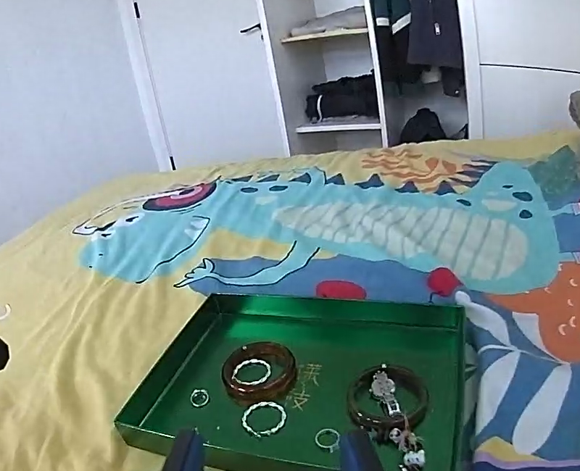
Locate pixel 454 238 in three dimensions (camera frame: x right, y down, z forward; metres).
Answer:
(0.244, -0.003, 0.636)

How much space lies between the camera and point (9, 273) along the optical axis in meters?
0.857

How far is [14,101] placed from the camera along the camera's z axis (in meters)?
1.807

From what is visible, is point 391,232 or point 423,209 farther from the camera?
point 423,209

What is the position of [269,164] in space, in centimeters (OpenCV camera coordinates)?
(-5.7, -20.3, 124.9)

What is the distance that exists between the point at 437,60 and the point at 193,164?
1.693 meters

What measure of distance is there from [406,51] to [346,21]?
0.911ft

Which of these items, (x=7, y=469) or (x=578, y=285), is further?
(x=578, y=285)

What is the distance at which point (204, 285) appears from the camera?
61.4 cm

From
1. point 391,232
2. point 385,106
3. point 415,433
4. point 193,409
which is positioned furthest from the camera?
point 385,106

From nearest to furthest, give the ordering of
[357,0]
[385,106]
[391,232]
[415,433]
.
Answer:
[415,433] → [391,232] → [385,106] → [357,0]

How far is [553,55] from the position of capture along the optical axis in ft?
3.997

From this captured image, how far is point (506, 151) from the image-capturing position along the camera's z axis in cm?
104.9

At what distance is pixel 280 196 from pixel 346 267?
14.16 inches

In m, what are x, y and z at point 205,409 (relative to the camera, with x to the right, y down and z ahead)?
(-0.082, 0.167, 0.403)

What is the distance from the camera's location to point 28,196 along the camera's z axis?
6.276ft

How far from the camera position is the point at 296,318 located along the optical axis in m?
0.513

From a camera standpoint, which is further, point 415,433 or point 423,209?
point 423,209

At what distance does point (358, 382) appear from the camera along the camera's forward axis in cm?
39.4

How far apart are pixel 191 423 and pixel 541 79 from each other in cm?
148.4

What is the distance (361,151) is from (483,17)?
0.692m

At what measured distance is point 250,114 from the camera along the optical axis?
7.846 feet

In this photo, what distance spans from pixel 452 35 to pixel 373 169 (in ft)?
2.428
